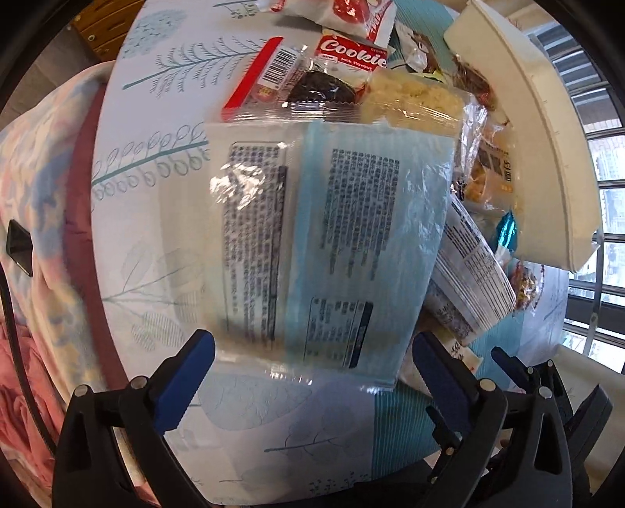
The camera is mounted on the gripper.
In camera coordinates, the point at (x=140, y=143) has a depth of five inches.
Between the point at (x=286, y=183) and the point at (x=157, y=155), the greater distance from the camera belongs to the point at (x=157, y=155).
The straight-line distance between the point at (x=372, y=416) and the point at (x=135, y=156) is eleven inches.
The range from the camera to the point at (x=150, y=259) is five inches.
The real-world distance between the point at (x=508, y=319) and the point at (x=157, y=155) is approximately fifteen inches.
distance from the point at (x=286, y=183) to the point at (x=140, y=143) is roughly five inches
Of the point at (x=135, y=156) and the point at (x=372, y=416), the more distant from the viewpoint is the point at (x=372, y=416).
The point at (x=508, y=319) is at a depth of eight inches.
